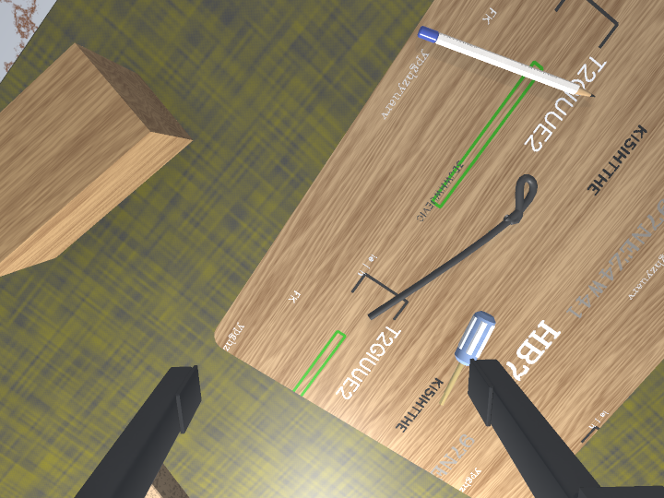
**camera to the screwdriver at pixel [470, 345] distance pls**
28.9 cm

**Is the block at pixel [76, 153] less than 50 cm from the camera? Write 1 for yes and 0 for no.**
1

**Range to the spot at [413, 166]?**
27.8 cm

**Depth to the pencil at pixel [502, 62], please.**
25.8 cm

